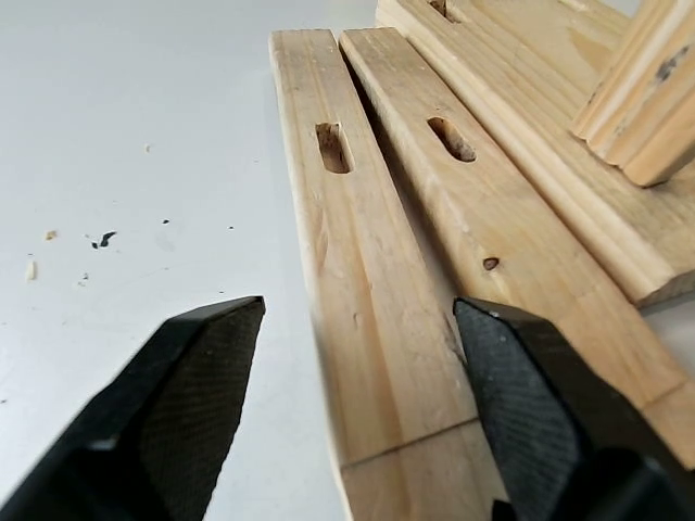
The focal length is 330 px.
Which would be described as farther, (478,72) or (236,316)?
(478,72)

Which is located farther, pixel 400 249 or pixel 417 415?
pixel 400 249

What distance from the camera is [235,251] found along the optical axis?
12.7 centimetres

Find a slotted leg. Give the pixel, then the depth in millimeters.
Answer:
(351,251), 97 millimeters

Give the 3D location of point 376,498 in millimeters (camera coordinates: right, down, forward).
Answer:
(4, 43, 67)

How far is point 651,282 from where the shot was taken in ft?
0.308

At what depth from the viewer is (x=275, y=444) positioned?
0.297 feet

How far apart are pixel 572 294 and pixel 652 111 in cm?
5.8

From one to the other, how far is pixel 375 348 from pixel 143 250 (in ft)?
0.329

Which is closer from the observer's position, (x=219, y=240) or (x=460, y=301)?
(x=460, y=301)

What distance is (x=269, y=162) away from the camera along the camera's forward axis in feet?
0.506

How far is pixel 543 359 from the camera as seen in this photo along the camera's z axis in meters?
0.060

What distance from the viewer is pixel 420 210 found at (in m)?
0.127

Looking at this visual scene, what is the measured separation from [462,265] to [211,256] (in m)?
0.091

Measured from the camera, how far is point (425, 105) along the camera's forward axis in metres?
0.142

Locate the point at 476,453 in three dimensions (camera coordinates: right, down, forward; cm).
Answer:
(2.6, 3.7, 7.1)

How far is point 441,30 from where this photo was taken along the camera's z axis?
17.4cm

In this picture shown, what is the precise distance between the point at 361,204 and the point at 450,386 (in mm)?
60
